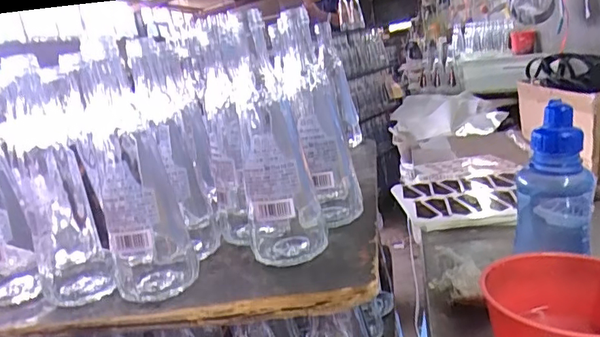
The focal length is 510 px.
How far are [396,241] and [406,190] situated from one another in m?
1.592

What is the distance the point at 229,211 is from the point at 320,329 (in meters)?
0.145

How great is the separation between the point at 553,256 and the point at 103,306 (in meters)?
0.504

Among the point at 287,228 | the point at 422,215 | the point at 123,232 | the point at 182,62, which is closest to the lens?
the point at 123,232

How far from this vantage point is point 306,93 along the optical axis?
1.702 ft

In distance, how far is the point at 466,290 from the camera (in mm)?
632

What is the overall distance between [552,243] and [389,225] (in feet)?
6.771

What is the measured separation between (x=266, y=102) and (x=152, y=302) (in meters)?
0.186

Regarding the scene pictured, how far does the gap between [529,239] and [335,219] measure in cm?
31.5

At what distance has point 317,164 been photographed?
48.3cm

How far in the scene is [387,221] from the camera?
2.685m

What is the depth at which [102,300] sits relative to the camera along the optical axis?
432mm

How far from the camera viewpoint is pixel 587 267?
596 millimetres

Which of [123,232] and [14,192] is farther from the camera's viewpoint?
[14,192]

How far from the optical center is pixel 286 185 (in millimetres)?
408

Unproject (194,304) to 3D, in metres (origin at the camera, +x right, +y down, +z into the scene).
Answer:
(-0.082, 0.105, 0.392)

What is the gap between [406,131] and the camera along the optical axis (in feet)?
9.296

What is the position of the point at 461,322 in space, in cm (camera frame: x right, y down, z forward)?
(20.0, 19.1, 62.8)

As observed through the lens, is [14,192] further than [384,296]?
No

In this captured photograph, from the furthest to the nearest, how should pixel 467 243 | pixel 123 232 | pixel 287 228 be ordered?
pixel 467 243 > pixel 287 228 > pixel 123 232

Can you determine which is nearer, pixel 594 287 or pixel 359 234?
pixel 359 234

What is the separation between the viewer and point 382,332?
0.707 meters

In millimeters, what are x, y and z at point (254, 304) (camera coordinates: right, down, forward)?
(-34, 101, 376)
